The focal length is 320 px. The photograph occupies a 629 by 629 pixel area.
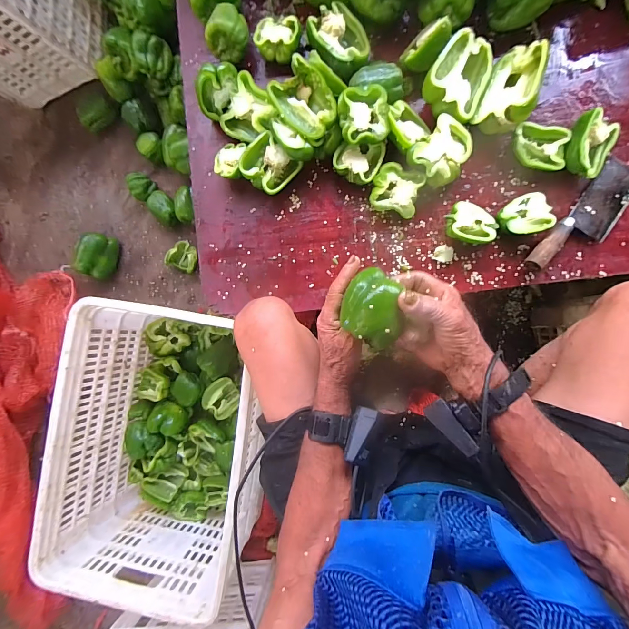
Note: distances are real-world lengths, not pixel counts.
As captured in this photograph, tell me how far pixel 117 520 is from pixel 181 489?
17.5cm

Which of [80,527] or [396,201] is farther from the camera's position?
[80,527]

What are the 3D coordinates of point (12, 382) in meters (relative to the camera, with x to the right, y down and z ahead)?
(-0.905, 0.203, 0.956)

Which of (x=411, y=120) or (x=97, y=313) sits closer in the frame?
(x=411, y=120)

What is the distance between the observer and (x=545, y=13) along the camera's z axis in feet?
1.771

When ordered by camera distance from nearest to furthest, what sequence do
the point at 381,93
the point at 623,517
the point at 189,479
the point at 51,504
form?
1. the point at 623,517
2. the point at 381,93
3. the point at 51,504
4. the point at 189,479

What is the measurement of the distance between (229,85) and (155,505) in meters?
0.952

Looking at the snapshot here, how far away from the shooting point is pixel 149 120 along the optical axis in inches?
35.54

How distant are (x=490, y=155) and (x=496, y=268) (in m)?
0.192

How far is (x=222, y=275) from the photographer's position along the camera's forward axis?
0.561 meters

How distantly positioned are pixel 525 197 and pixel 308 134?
1.175ft

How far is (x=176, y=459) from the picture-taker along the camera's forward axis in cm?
80.9

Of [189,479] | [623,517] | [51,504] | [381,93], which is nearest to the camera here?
[623,517]

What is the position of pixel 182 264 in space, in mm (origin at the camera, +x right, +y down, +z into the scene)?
(-373, -140, 908)

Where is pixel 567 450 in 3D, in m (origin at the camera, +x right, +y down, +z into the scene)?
(0.270, 0.146, 0.338)

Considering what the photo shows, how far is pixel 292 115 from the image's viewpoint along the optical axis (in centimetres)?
49.8

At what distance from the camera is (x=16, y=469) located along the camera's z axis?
90.6 centimetres

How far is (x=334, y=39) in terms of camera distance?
1.714ft

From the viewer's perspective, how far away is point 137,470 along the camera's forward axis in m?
0.821

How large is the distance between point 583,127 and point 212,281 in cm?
63.1

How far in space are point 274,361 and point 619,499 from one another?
15.67 inches

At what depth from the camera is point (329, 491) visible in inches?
15.52

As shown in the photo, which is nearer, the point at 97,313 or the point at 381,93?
the point at 381,93
